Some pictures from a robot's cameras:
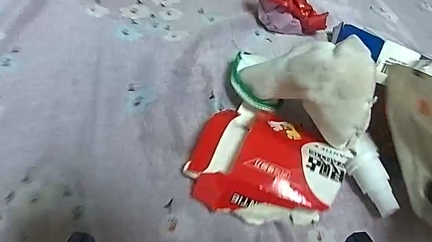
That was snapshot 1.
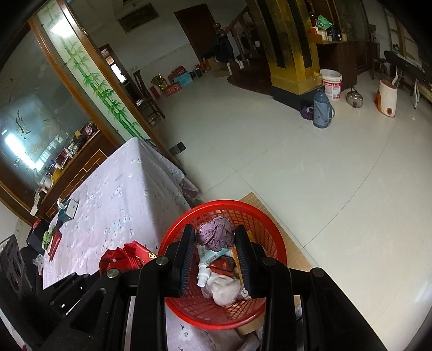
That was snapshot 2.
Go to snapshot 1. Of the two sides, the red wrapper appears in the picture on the right.
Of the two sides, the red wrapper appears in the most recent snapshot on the left.
